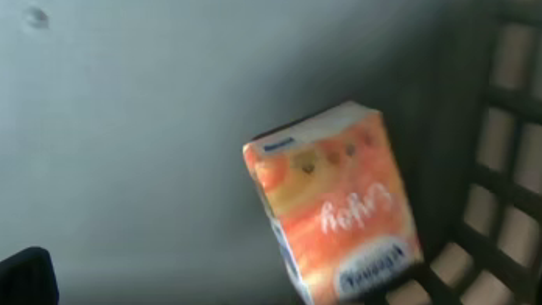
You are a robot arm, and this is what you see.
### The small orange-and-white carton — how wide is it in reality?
Roughly 5.2 cm.

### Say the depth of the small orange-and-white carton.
Roughly 18.5 cm.

